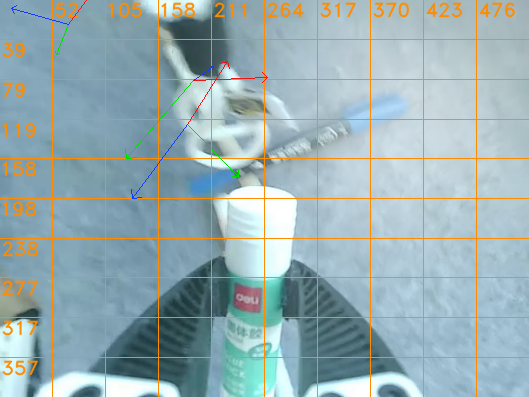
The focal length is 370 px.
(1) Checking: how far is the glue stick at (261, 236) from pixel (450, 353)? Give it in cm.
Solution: 17.9 cm
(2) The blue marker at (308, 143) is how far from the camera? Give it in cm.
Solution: 23.4 cm
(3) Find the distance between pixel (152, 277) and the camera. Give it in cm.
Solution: 23.2 cm
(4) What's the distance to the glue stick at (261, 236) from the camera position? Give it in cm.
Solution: 10.9 cm
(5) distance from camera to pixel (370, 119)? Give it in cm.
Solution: 22.9 cm
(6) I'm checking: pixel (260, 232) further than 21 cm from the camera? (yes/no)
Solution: no
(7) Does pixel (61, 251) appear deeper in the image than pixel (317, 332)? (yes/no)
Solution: yes
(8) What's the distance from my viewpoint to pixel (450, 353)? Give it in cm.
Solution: 22.4 cm
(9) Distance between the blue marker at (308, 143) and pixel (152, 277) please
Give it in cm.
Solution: 12.8 cm
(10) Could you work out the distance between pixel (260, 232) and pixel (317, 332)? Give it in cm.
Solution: 3.2 cm
